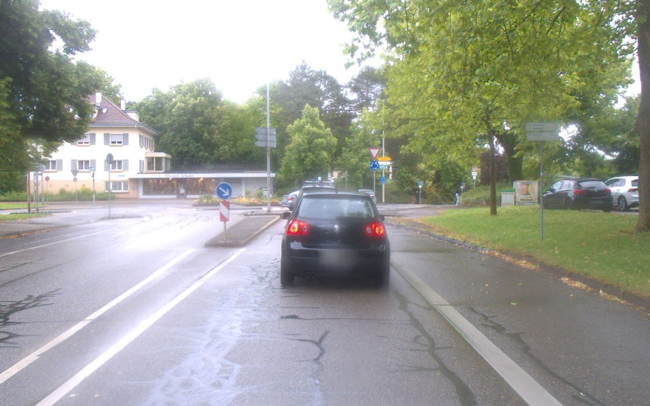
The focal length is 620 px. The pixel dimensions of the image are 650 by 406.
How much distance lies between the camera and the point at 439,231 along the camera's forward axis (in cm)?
2123

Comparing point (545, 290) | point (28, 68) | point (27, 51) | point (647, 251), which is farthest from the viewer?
point (28, 68)

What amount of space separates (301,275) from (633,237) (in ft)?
29.6

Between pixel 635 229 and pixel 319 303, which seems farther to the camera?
pixel 635 229

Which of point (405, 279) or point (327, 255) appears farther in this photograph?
point (405, 279)

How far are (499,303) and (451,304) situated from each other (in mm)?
733

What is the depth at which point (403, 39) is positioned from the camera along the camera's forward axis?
1264cm

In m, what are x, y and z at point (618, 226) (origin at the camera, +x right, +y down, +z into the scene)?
(7.69, 0.60, 16.42)

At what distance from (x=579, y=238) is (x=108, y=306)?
38.2 ft

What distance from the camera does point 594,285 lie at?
34.4 feet

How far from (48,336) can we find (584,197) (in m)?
24.1

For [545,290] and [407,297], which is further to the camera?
[545,290]

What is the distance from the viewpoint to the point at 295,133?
7320cm

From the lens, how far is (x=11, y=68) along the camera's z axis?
2379 cm

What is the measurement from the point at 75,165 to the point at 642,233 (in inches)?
2961

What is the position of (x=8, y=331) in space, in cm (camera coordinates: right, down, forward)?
(-343, 132, 675)

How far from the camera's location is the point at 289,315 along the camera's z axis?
24.8 feet

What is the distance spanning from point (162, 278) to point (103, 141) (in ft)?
242

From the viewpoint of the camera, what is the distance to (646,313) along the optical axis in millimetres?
8227

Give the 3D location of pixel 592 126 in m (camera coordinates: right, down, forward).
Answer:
(17.41, -4.78, 40.66)

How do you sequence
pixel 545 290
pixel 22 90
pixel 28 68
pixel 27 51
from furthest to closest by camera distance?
pixel 22 90 → pixel 28 68 → pixel 27 51 → pixel 545 290

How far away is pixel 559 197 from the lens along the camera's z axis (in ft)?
93.0

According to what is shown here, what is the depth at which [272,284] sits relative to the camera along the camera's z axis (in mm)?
9796
